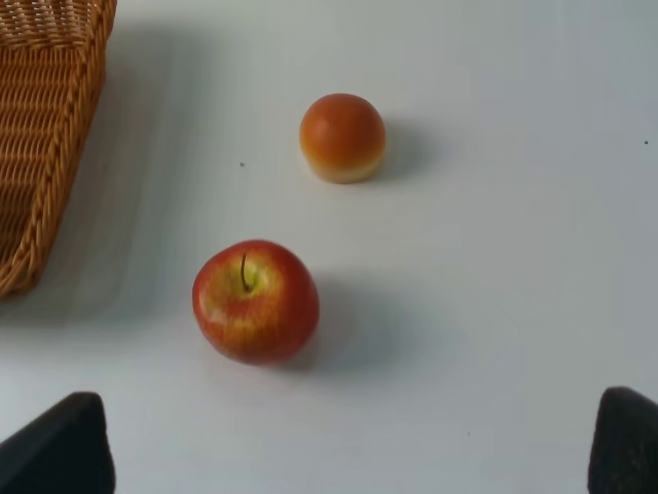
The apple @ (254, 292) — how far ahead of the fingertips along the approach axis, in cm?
24.2 cm

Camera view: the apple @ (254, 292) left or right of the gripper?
left

